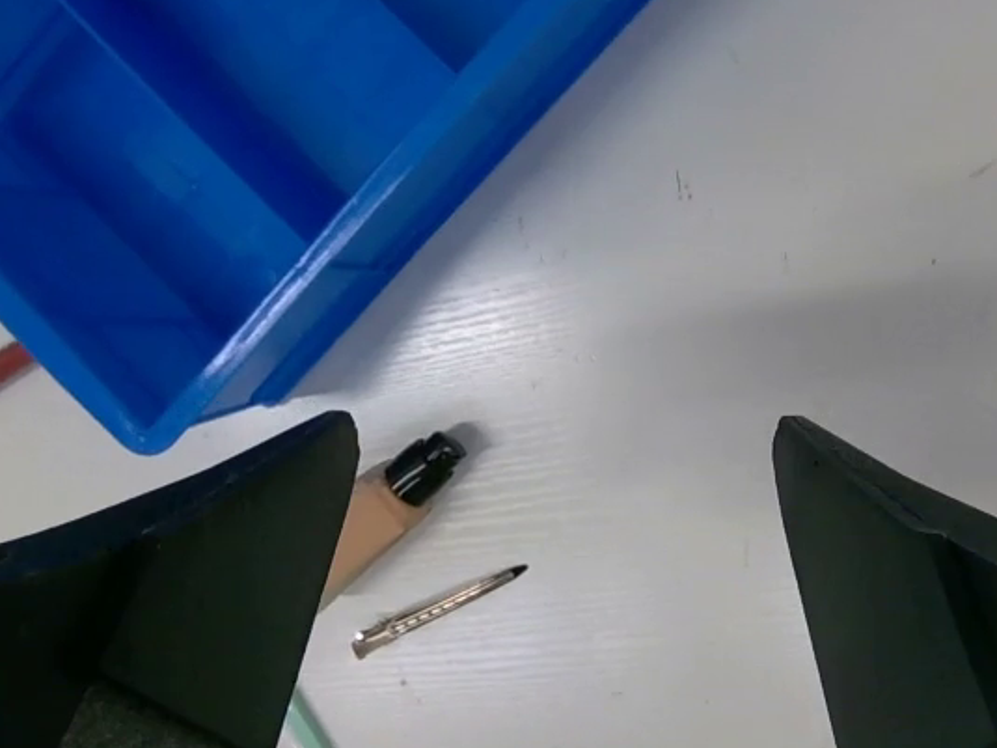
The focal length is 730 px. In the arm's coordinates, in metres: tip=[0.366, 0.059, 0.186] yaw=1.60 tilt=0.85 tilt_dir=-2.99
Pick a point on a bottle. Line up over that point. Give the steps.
Bottle: at (392, 500)
Where the gripper would land: (630, 367)
Offset right in the picture ≈ -0.096 m
Offset up in the picture ≈ -0.054 m
Picture right, in the arm's axes = (cos(yaw), sin(yaw)) = (cos(1.60), sin(1.60)) = (-0.029, 1.000)
Picture up, in the arm's axes = (-sin(yaw), cos(yaw)) = (-1.000, -0.029)
Move = offset right × picture right + offset up × picture up = -0.096 × (-0.029, 1.000) + (-0.054) × (-1.000, -0.029) = (0.057, -0.094) m
Target = tip + move = (0.366, 0.059) + (0.057, -0.094) = (0.423, -0.035) m
Length of the move = √(0.057² + (-0.094)²) = 0.110 m
Lined up already (within 0.02 m)? 0.110 ≥ 0.02, so no
